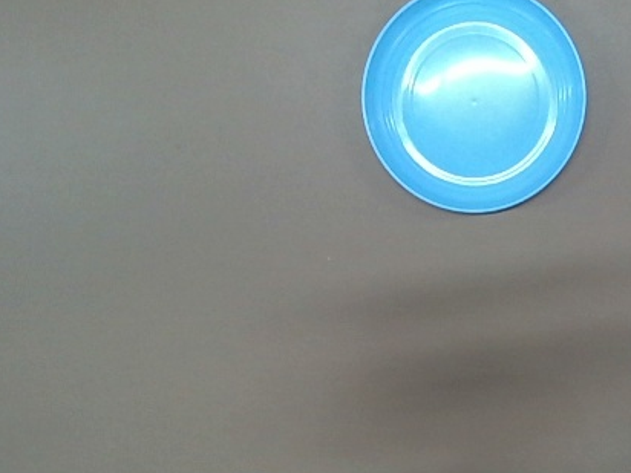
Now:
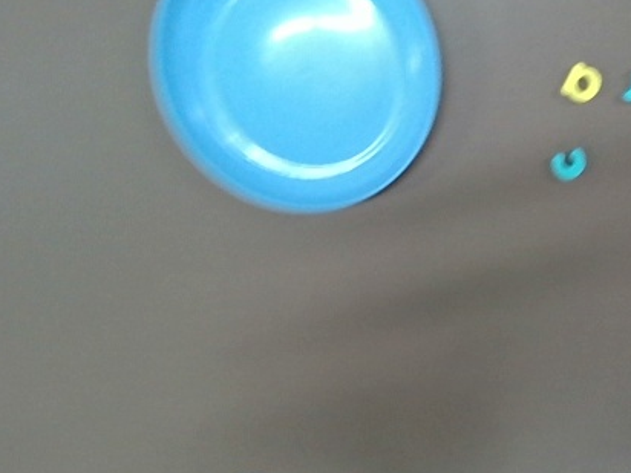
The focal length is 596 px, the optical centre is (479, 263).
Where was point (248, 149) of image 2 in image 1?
[417, 157]
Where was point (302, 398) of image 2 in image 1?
[421, 377]
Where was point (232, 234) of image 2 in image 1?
[390, 227]
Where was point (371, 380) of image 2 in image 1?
[483, 368]
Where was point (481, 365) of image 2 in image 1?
[581, 366]
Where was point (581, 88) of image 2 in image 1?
out of view
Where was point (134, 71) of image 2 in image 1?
[339, 87]
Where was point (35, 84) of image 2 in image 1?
[263, 91]
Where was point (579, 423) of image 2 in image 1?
out of view
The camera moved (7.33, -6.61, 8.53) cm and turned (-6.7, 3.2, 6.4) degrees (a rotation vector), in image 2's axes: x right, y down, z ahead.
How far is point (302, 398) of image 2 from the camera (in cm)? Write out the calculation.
Same point in image 1: (421, 377)
Lens distortion: small
With the camera's turn undone = (421, 377) rotated by (6.7, -3.2, -6.4) degrees = (398, 314)
Disparity in x = 398 - 302 = 96 px
Pixels from centre = 398 - 479 = -81 px
Depth = (focal length · move right - pixels from centre · move ahead) / disparity = (596 · 7.33 - (-81) · 8.53) / 96 = (4368.68 - (-690.93)) / 96 = 5059.61 / 96 = 52.7 cm
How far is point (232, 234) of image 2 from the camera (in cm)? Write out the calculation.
Same point in image 1: (390, 227)
Lens distortion: small
With the camera's turn undone = (390, 227) rotated by (6.7, -3.2, -6.4) degrees = (347, 168)
Disparity in x = 347 - 232 = 115 px
Pixels from centre = 347 - 479 = -132 px
Depth = (focal length · move right - pixels from centre · move ahead) / disparity = (596 · 7.33 - (-132) · 8.53) / 115 = (4368.68 - (-1125.96)) / 115 = 5494.64 / 115 = 47.8 cm
